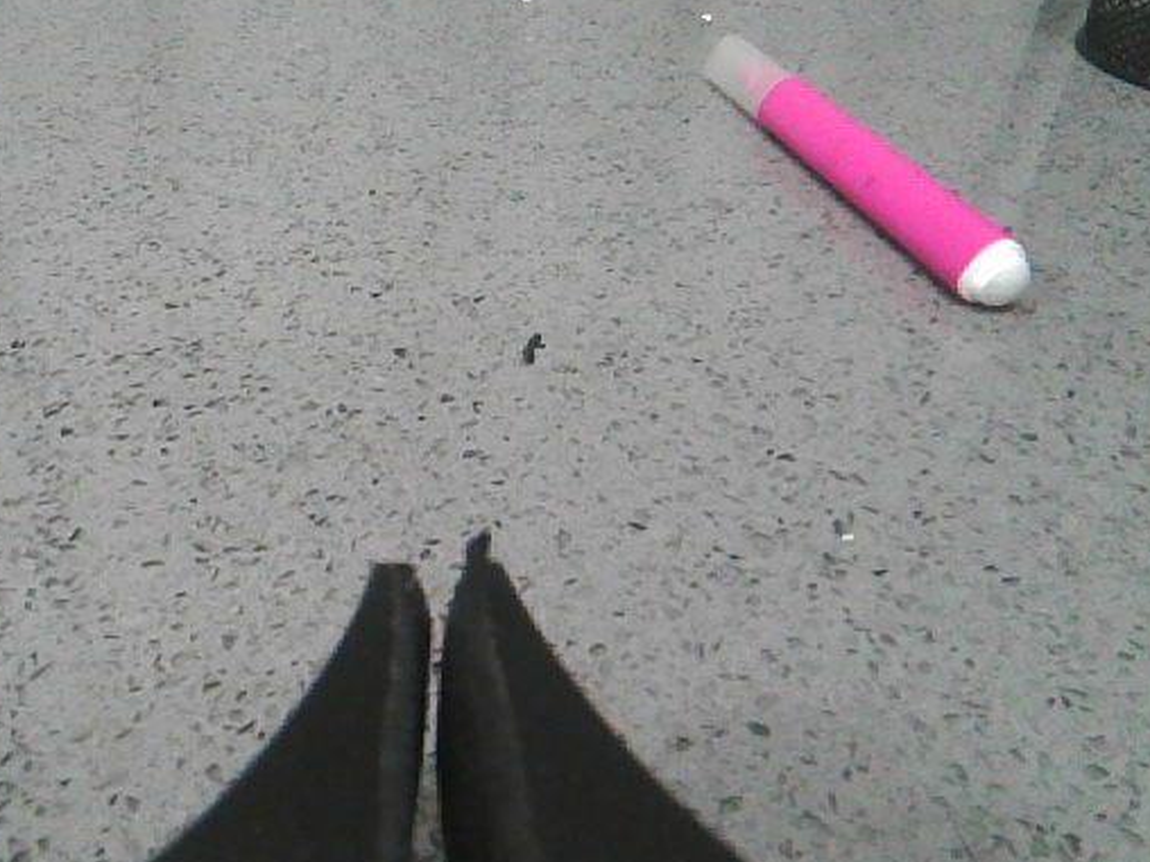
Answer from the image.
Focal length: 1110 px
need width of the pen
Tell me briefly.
In reality, the pen is 1.6 cm wide.
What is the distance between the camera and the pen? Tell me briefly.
The z-distance from the camera to the pen is 27.1 cm.
